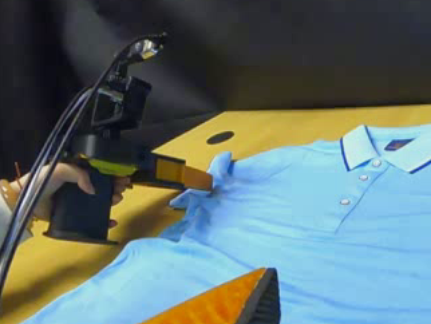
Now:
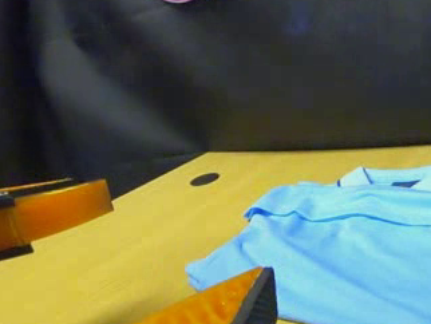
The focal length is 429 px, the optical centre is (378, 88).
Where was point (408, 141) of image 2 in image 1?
[412, 100]
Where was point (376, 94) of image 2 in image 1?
[380, 56]
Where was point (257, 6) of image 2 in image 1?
out of view
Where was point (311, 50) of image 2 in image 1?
[318, 15]
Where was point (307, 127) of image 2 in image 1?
[316, 88]
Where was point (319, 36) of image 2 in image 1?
[325, 2]
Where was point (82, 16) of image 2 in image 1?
out of view
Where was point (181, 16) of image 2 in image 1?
out of view
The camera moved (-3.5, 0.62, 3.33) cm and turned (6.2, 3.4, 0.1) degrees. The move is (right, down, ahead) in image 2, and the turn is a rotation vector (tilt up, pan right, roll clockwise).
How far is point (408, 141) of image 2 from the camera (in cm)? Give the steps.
Same point in image 1: (412, 100)
Lens distortion: too large to triangulate
Depth by eye: about 66.7 cm
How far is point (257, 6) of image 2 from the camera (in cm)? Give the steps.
Same point in image 1: out of view, so can't triangulate
Depth by eye: about 65.2 cm
